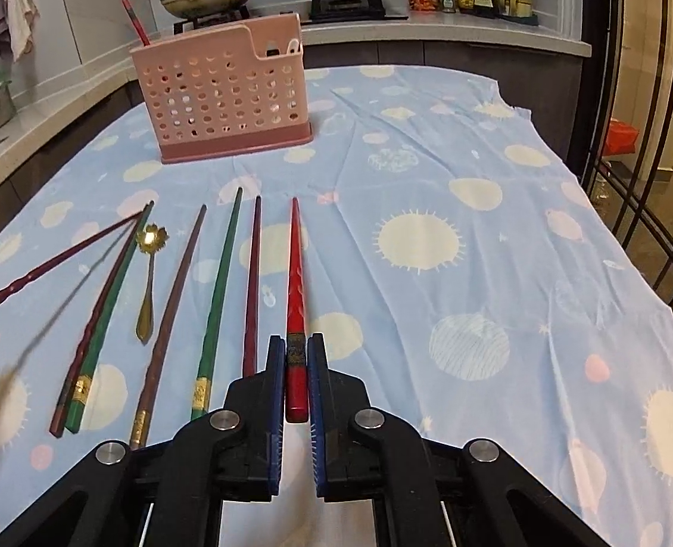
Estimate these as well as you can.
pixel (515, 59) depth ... 79.2 centimeters
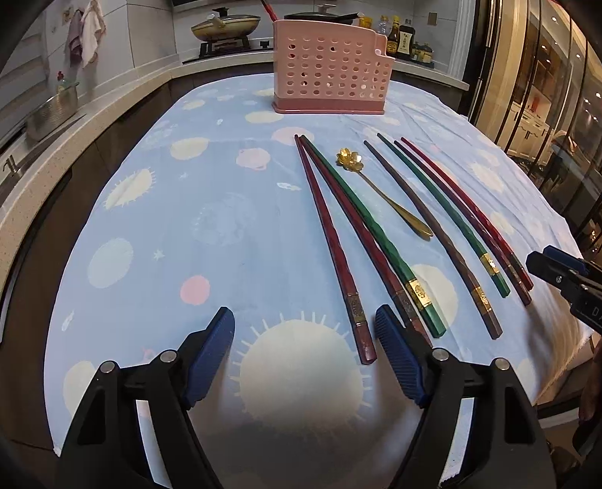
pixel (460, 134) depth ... 32.8 centimeters
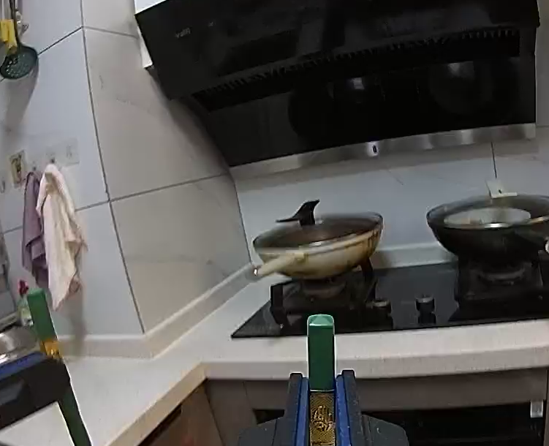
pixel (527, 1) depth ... 74.0 centimeters
